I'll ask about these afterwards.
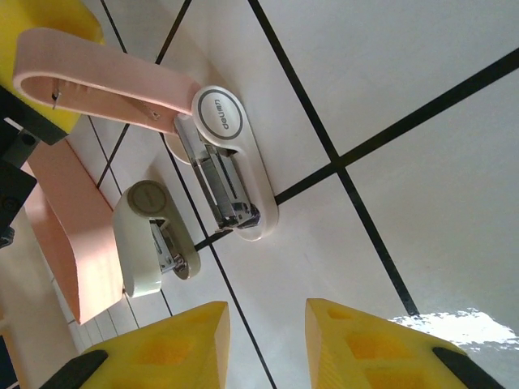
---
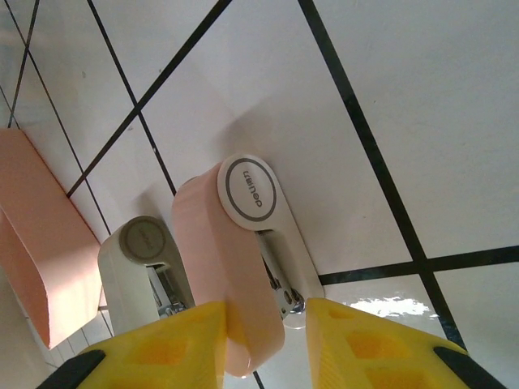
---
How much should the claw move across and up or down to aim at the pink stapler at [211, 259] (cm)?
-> Left by 1.6 cm; up by 1.3 cm
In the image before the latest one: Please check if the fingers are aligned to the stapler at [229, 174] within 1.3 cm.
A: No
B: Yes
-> A
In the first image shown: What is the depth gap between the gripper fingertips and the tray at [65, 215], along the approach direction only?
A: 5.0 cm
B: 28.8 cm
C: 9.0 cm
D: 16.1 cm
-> D
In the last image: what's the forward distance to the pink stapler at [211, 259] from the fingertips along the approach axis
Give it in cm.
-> 0.9 cm
